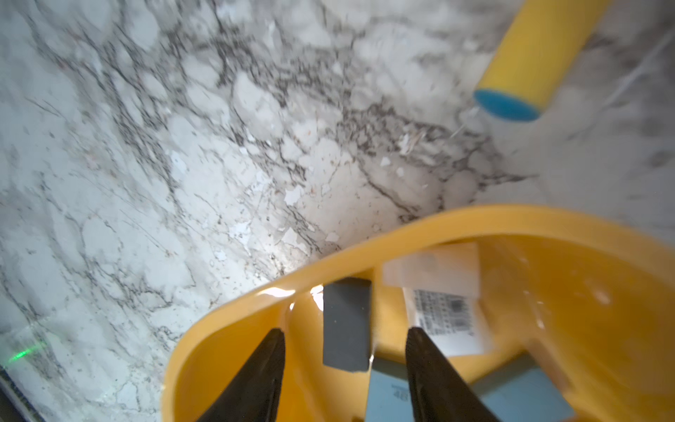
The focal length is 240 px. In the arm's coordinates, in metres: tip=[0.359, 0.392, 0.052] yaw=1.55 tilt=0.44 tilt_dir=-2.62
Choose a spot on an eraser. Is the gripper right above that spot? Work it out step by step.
Eraser: at (346, 321)
Going straight down, the gripper lands at: (352, 311)
Gap right in the picture ≈ -0.004 m
Gap up in the picture ≈ -0.006 m
Picture right, in the arm's axes = (cos(yaw), sin(yaw)) = (cos(1.55), sin(1.55)) = (0.021, 1.000)
Picture up, in the arm's axes = (-sin(yaw), cos(yaw)) = (-1.000, 0.021)
Move = gap right × picture right + gap up × picture up = -0.004 × (0.021, 1.000) + (-0.006) × (-1.000, 0.021) = (0.006, -0.004) m
Goal = tip + move = (0.359, 0.392) + (0.006, -0.004) = (0.365, 0.388) m
Length of the move = √(0.006² + (-0.004)²) = 0.007 m
Lined up (within 0.02 m)? 0.007 < 0.02, so yes
